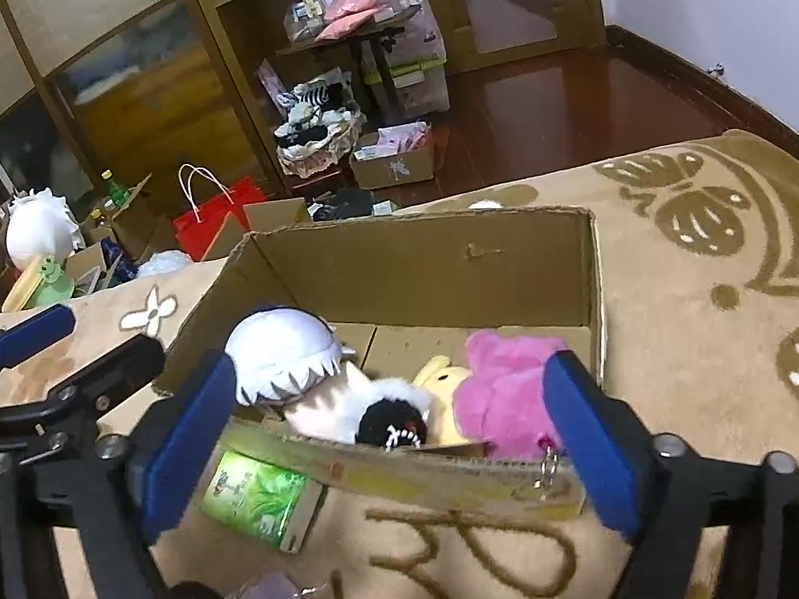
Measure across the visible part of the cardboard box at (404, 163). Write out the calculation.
Actual size ≈ 24.0 cm
Endpoints: (354, 175), (434, 157)
Size in pixels = √((434 − 354)² + (175 − 157)²) = 82 px
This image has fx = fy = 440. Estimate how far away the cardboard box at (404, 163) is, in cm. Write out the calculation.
Depth = focal length × actual size / size in pixels = 440 × 24.0 / 82 = 128.8 cm
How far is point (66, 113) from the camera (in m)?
1.232
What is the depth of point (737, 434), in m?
0.186
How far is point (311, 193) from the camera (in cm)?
133.3
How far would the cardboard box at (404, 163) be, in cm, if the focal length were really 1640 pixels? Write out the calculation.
Depth = focal length × actual size / size in pixels = 1640 × 24.0 / 82 = 480.0 cm
